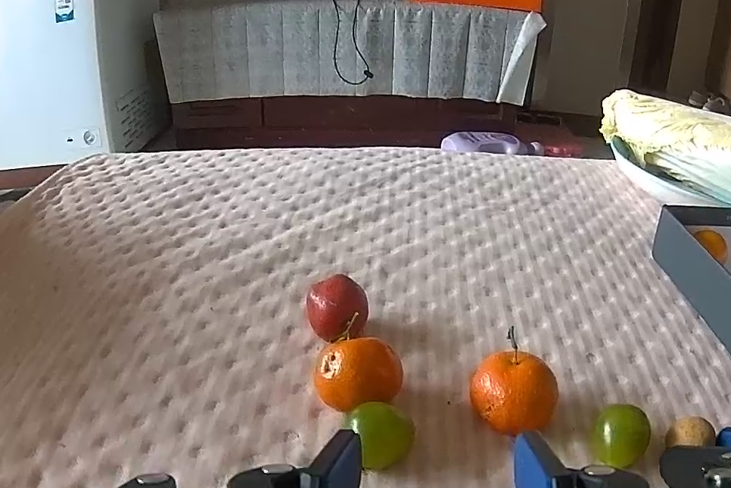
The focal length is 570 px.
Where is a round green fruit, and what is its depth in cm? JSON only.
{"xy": [387, 433], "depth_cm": 22.5}
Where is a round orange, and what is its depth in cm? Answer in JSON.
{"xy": [354, 371], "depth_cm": 23.8}
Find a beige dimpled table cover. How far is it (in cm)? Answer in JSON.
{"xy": [119, 330], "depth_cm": 28.9}
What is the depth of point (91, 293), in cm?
31.3
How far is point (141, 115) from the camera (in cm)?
165.5
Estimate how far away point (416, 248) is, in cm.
38.6
